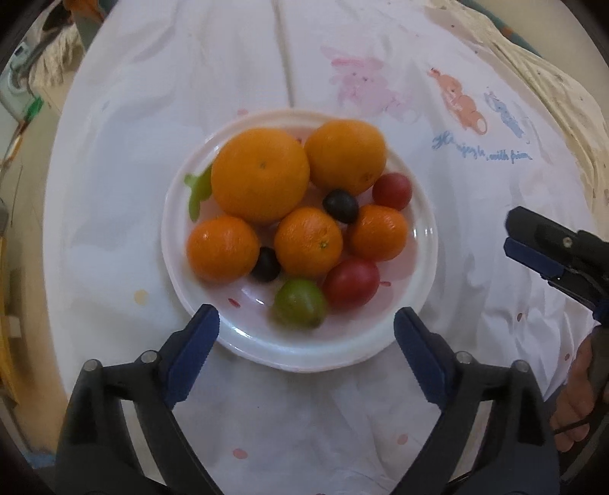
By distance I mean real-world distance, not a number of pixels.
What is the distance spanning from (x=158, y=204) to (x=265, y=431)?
0.571 ft

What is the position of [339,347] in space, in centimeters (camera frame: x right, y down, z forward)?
(2.1, 6.2, 13.2)

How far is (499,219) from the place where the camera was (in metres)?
0.201

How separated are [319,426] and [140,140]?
0.843 feet

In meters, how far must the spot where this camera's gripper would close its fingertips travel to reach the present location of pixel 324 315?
0.013

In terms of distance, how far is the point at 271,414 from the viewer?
0.126 metres

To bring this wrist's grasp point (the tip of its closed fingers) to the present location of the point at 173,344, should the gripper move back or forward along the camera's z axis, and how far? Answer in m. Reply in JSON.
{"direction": "back", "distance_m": 0.056}

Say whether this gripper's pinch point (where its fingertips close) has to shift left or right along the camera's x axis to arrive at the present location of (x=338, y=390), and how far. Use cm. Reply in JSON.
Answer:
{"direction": "right", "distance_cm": 2.3}

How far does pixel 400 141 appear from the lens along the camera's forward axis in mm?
207

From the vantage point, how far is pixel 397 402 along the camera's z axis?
14.2 centimetres

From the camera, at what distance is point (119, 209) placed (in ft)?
0.409

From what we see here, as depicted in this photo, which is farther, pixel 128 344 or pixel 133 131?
pixel 133 131

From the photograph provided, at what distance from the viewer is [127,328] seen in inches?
4.26

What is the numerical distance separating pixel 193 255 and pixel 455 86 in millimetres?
439

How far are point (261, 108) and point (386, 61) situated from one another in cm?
21.7

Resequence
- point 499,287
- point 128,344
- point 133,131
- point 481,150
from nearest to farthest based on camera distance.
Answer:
point 128,344 → point 133,131 → point 499,287 → point 481,150

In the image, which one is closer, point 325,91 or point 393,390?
point 393,390

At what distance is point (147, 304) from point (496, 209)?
1.118 feet

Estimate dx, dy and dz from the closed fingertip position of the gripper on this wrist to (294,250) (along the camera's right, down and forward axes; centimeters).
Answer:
(-0.6, -3.2, 0.3)

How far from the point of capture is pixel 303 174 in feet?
0.446

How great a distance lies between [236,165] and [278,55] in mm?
199

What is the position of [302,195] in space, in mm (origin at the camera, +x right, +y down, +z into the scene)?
(-2, -30, 142)

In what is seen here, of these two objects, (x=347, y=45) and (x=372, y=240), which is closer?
(x=372, y=240)

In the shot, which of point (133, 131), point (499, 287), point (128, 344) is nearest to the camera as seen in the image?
point (128, 344)

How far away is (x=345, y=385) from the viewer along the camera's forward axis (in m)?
0.142

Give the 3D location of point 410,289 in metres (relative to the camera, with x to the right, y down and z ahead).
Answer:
(0.074, 0.032, 0.153)

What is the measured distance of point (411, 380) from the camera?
149mm
